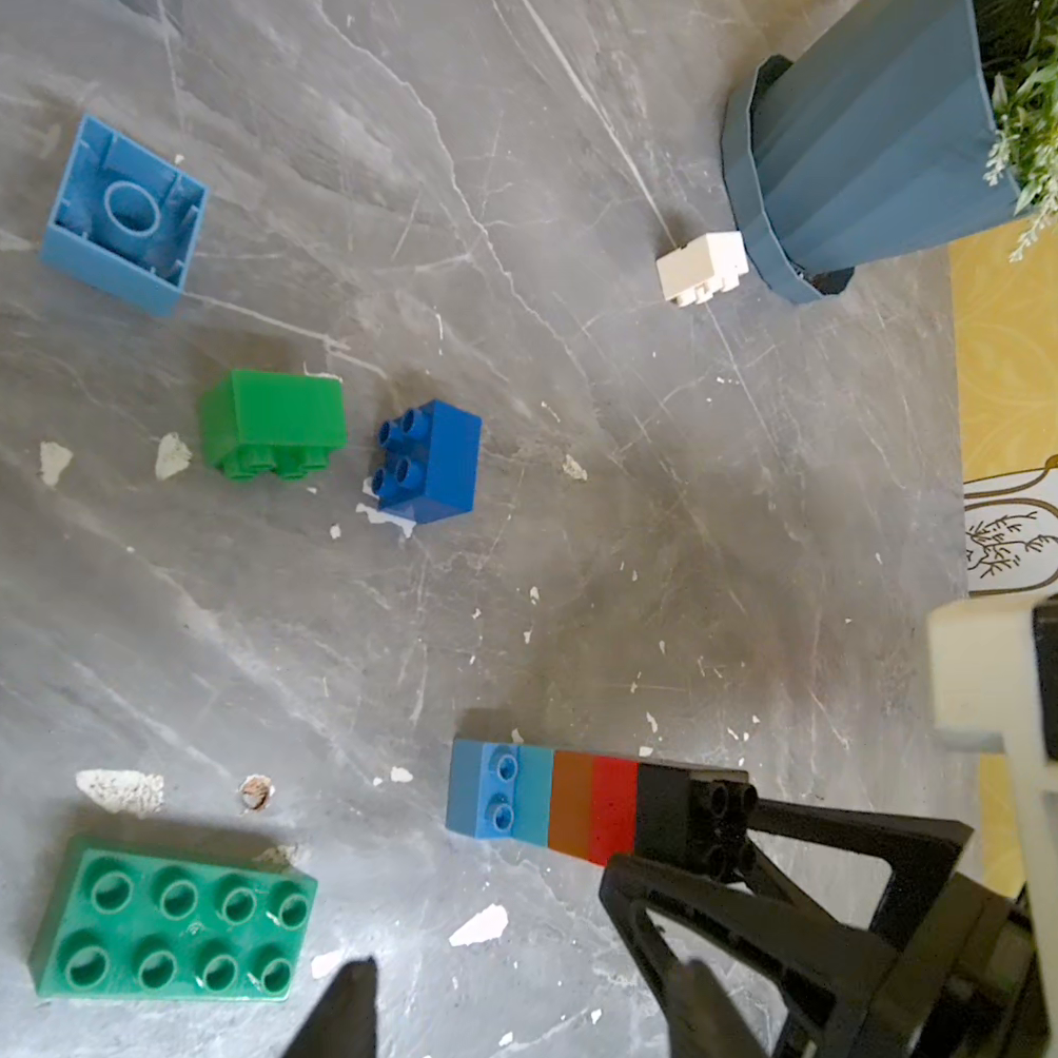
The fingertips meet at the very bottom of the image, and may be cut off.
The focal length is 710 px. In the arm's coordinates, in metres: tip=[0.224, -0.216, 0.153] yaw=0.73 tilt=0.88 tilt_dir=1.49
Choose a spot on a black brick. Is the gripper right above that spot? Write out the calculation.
Black brick: at (662, 802)
Going straight down, the gripper lands at: (183, 829)
Gap right in the image ≈ 0.112 m
Gap up in the image ≈ 0.005 m
Image right, in the arm's axes = (cos(yaw), sin(yaw)) = (cos(0.73), sin(0.73)) = (0.745, 0.667)
Image up, in the arm's axes = (-sin(yaw), cos(yaw)) = (-0.667, 0.745)
Move = gap right · image right + gap up · image up = 0.112 · (0.745, 0.667) + 0.005 · (-0.667, 0.745) = (0.080, 0.078) m
Goal = tip + move = (0.224, -0.216) + (0.080, 0.078) = (0.304, -0.138) m
Length of the move = √(0.080² + 0.078²) = 0.112 m
Lined up (within 0.02 m)? 0.112 ≥ 0.02, so no
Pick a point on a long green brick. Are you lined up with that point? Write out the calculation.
Long green brick: at (174, 918)
Going straight down, the gripper lands at: (183, 829)
Gap right in the image ≈ -0.008 m
Gap up in the image ≈ -0.015 m
Image right, in the arm's axes = (cos(yaw), sin(yaw)) = (cos(0.73), sin(0.73)) = (0.745, 0.667)
Image up, in the arm's axes = (-sin(yaw), cos(yaw)) = (-0.667, 0.745)
Move = gap right · image right + gap up · image up = -0.008 · (0.745, 0.667) + (-0.015) · (-0.667, 0.745) = (0.004, -0.017) m
Goal = tip + move = (0.224, -0.216) + (0.004, -0.017) = (0.228, -0.233) m
Length of the move = √(0.004² + (-0.017)²) = 0.017 m
Lined up (within 0.02 m)? 0.017 < 0.02, so yes
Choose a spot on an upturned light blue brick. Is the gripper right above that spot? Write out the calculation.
Upturned light blue brick: at (124, 212)
Going straight down, the gripper lands at: (183, 829)
Gap right in the image ≈ -0.025 m
Gap up in the image ≈ 0.157 m
Image right, in the arm's axes = (cos(yaw), sin(yaw)) = (cos(0.73), sin(0.73)) = (0.745, 0.667)
Image up, in the arm's axes = (-sin(yaw), cos(yaw)) = (-0.667, 0.745)
Move = gap right · image right + gap up · image up = -0.025 · (0.745, 0.667) + 0.157 · (-0.667, 0.745) = (-0.123, 0.100) m
Goal = tip + move = (0.224, -0.216) + (-0.123, 0.100) = (0.101, -0.116) m
Length of the move = √((-0.123)² + 0.100²) = 0.159 m
Lined up (within 0.02 m)? 0.159 ≥ 0.02, so no
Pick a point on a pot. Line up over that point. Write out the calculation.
Pot: at (864, 131)
Going straight down, the gripper lands at: (183, 829)
Gap right in the image ≈ 0.290 m
Gap up in the image ≈ 0.295 m
Image right, in the arm's axes = (cos(yaw), sin(yaw)) = (cos(0.73), sin(0.73)) = (0.745, 0.667)
Image up, in the arm's axes = (-sin(yaw), cos(yaw)) = (-0.667, 0.745)
Move = gap right · image right + gap up · image up = 0.290 · (0.745, 0.667) + 0.295 · (-0.667, 0.745) = (0.019, 0.413) m
Goal = tip + move = (0.224, -0.216) + (0.019, 0.413) = (0.243, 0.197) m
Length of the move = √(0.019² + 0.413²) = 0.413 m
Lined up before the move (within 0.02 m)? 0.413 ≥ 0.02, so no
